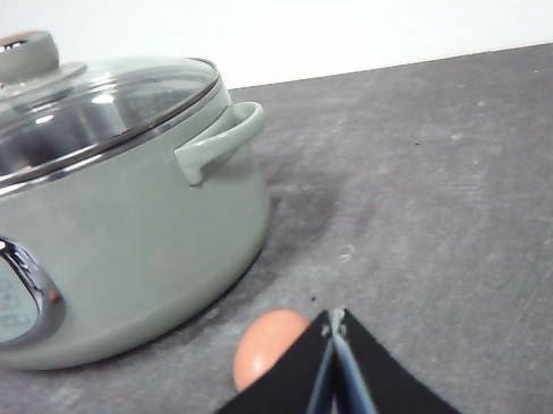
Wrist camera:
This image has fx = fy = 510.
**What vertical offset, in the gripper frame, lies between the egg and the gripper's approach axis?
[a] up 7.8 cm
[b] down 7.8 cm**
b

**Fingertips to the pot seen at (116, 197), what's the distance?
[a] 9.0 cm
[b] 4.2 cm
[c] 19.3 cm**
c

**With respect to the gripper, is the egg located on the left or on the right?
[a] left
[b] right**
a

**How far should the end effector advance along its axis to be level with the egg?
[a] 25.5 cm
[b] 5.6 cm
[c] 2.6 cm
[d] 11.9 cm**
d

